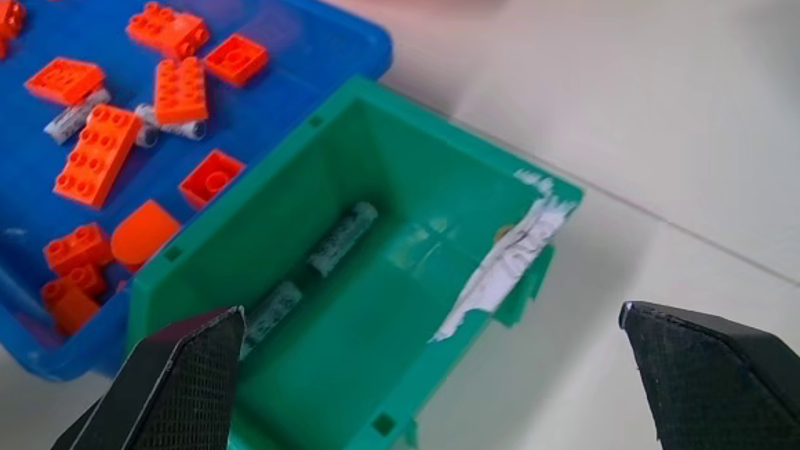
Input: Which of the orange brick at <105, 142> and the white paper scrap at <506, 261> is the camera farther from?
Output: The orange brick.
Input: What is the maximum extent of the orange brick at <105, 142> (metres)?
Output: 0.062 m.
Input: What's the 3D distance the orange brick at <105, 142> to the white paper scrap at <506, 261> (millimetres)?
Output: 254 mm.
